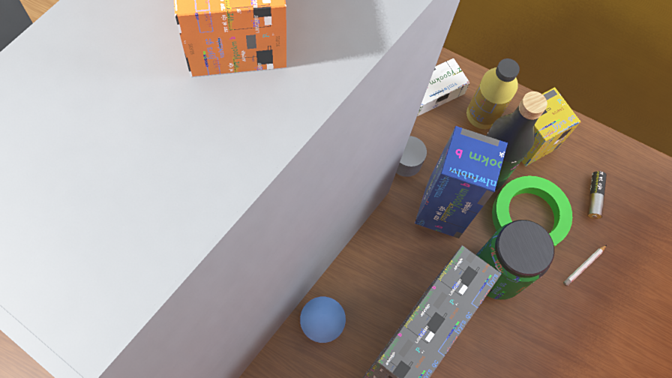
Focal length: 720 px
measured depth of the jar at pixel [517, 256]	91.1 cm
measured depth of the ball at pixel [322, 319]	94.1 cm
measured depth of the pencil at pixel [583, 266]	104.6 cm
